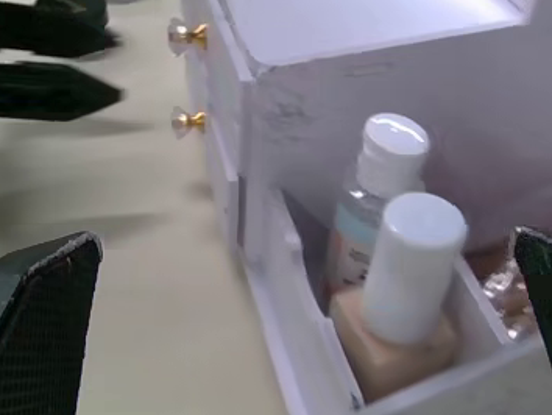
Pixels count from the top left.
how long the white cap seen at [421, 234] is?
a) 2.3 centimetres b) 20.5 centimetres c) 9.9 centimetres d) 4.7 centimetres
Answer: d
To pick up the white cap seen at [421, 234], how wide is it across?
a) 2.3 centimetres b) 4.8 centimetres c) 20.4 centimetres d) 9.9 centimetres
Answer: a
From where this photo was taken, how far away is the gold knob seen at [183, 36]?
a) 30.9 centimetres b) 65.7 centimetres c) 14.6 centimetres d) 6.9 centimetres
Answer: a
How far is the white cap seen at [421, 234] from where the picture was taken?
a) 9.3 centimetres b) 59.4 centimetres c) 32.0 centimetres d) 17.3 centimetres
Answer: d
